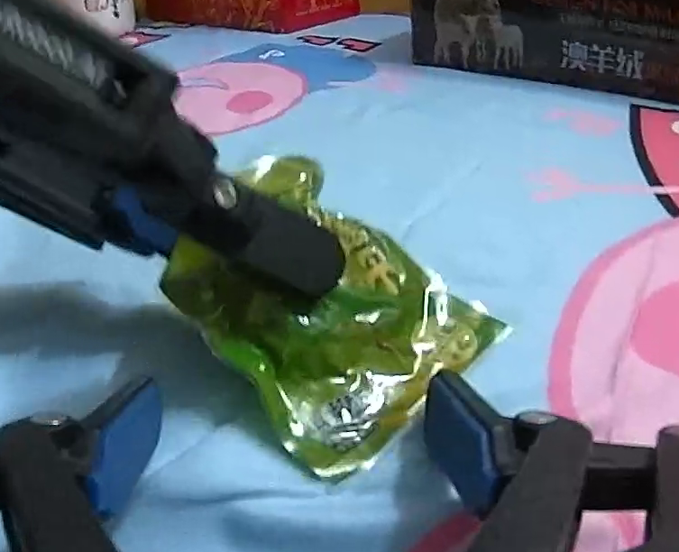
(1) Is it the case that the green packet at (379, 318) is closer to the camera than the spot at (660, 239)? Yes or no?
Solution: Yes
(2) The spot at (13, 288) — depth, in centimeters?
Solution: 21.4 cm
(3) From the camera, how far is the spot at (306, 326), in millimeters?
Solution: 160 mm
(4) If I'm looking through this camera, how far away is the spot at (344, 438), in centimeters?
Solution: 14.8 cm
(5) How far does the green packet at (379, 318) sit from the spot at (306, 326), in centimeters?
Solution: 1.8 cm
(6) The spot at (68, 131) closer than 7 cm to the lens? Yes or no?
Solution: No
